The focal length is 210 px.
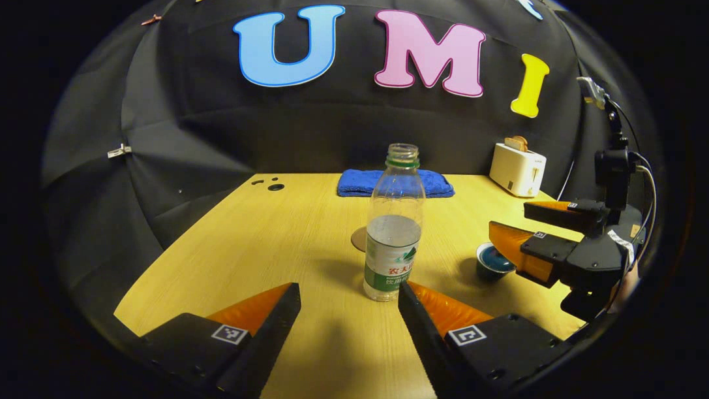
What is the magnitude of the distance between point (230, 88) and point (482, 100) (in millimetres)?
764

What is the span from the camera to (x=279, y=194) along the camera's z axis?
0.544 meters

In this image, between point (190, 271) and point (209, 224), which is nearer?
point (190, 271)

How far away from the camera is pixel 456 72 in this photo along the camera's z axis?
431mm

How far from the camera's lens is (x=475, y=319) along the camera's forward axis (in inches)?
3.24

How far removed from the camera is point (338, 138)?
1.893 feet

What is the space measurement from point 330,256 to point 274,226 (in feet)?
0.501

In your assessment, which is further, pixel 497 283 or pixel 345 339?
pixel 497 283

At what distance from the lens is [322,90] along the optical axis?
1.580 feet

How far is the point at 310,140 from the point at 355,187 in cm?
21.6

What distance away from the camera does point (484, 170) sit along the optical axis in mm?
651

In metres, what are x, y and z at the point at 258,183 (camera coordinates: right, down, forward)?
(-0.303, -0.054, 0.609)

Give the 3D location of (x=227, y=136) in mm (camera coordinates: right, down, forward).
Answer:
(-404, -224, 545)

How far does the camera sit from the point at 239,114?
0.507m

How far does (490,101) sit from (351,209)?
0.570 meters

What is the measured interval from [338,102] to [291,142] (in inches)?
7.68

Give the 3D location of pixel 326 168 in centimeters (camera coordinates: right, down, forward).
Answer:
(-8.8, -10.9, 64.5)

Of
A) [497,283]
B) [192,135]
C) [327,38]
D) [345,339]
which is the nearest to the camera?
[345,339]

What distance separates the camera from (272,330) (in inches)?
3.36

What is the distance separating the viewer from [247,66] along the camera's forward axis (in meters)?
0.409

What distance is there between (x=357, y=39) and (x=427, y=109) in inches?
11.72

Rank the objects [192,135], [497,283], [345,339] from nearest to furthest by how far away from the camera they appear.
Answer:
1. [345,339]
2. [497,283]
3. [192,135]

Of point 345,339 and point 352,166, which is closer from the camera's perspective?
point 345,339
